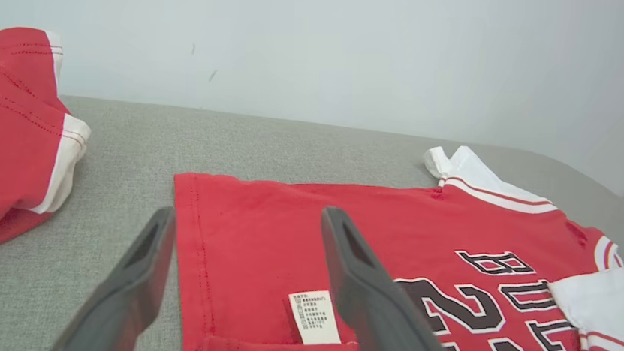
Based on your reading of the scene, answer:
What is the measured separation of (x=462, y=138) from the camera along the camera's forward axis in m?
0.783

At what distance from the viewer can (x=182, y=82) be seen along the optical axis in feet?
1.728

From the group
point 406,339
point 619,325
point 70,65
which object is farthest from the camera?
point 70,65

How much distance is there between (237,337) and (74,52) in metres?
0.460

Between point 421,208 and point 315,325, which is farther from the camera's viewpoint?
point 421,208

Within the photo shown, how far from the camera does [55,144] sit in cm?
19.8

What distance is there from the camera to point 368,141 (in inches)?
18.42

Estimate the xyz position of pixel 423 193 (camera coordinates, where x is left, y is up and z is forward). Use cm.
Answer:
(-10.8, -1.8, 37.8)

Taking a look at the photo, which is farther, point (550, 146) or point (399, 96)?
point (550, 146)

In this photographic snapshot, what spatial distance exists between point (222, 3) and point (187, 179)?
0.326m

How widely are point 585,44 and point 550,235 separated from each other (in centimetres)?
56.6

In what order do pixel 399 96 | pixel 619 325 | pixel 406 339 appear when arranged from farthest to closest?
pixel 399 96 → pixel 619 325 → pixel 406 339

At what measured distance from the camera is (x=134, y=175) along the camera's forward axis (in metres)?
0.265

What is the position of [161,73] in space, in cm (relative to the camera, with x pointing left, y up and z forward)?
(21.6, 14.9, 50.9)

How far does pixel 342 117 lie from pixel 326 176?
1.055 feet

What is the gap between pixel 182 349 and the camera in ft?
0.565

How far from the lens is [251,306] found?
0.203 meters

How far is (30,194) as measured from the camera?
0.176 metres

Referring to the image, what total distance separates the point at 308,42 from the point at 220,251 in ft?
1.402

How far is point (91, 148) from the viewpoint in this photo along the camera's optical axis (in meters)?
0.279

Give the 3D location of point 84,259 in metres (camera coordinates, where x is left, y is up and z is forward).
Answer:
(0.132, -0.049, 0.190)

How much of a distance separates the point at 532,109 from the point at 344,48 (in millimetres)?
446

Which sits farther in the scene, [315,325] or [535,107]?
[535,107]
